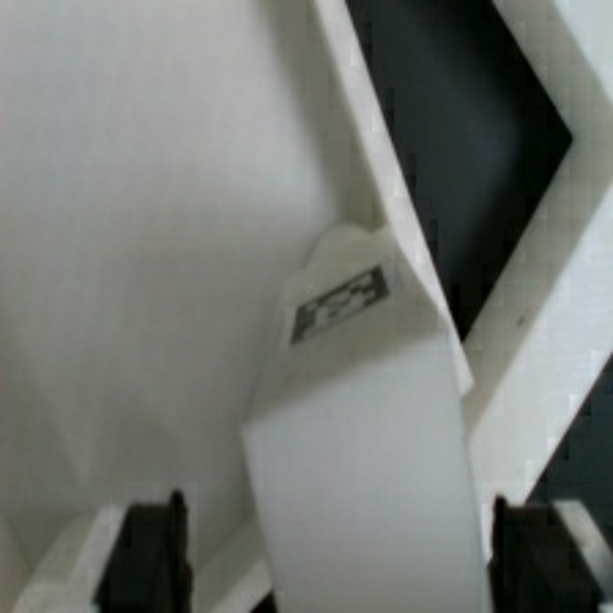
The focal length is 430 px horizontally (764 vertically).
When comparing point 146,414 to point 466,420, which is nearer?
point 466,420

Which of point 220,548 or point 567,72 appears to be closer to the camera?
point 567,72

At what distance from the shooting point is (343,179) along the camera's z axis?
145mm

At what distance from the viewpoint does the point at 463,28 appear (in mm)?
139

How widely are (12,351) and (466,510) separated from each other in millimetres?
159

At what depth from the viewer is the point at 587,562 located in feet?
0.23

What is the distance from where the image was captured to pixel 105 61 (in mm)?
143

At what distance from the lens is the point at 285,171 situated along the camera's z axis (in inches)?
5.71

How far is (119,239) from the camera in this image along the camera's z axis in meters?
0.15

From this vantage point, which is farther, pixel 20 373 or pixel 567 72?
pixel 20 373

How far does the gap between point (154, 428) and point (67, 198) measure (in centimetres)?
5.4

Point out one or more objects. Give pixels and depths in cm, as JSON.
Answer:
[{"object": "tabletop", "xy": [138, 220], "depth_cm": 14.9}, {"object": "leg", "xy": [343, 411], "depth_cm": 7.0}]

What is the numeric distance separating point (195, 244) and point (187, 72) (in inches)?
1.26

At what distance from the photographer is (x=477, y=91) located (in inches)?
5.55

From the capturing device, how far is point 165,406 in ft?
0.52

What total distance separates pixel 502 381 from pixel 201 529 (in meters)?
0.11

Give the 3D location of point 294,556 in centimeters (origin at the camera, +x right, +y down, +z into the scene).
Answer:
(-0.3, 2.4, 7.3)

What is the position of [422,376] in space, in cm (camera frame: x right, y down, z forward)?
(1.8, 0.7, 6.8)
